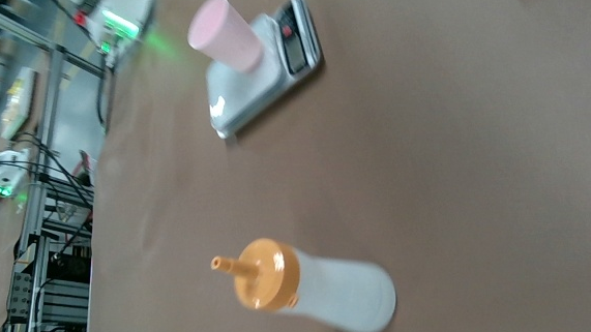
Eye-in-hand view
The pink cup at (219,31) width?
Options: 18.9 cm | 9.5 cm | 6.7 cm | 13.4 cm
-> 6.7 cm
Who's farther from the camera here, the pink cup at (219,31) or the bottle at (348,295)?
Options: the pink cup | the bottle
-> the pink cup
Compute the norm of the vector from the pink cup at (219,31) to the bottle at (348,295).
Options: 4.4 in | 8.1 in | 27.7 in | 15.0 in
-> 15.0 in
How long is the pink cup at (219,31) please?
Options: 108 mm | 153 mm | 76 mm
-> 108 mm
